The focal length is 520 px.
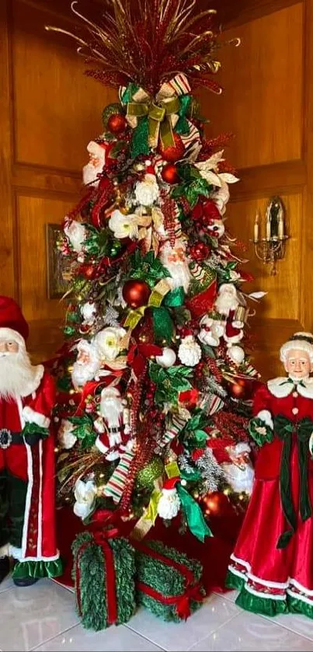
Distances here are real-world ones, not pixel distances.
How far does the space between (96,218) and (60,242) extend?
0.67ft

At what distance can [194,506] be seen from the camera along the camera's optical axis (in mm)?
1726

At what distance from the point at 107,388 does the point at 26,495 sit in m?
0.46

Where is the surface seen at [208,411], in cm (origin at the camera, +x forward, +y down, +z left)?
(182, 30, -18)

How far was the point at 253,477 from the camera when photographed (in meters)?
1.84

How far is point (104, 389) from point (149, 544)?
0.54 m

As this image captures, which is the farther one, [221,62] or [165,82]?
[221,62]

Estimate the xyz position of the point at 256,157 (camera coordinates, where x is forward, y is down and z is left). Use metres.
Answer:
(2.45, -0.80, -0.48)

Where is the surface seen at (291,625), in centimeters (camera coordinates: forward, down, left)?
(155, 90, -41)

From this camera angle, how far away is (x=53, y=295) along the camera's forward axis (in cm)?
248

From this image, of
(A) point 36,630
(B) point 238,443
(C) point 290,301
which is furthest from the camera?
(C) point 290,301

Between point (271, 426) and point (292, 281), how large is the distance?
0.90 metres

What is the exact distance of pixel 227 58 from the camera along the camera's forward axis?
8.30ft

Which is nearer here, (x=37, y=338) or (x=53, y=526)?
(x=53, y=526)

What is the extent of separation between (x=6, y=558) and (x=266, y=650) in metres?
0.93

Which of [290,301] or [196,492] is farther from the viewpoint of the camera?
[290,301]

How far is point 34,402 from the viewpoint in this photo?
173 centimetres

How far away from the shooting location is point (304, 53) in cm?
224

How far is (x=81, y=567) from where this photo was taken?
5.05 ft

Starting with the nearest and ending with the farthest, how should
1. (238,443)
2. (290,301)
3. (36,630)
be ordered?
(36,630) < (238,443) < (290,301)

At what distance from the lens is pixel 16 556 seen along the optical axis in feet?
5.82

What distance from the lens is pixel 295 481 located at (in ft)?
5.29

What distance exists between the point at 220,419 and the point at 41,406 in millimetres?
624
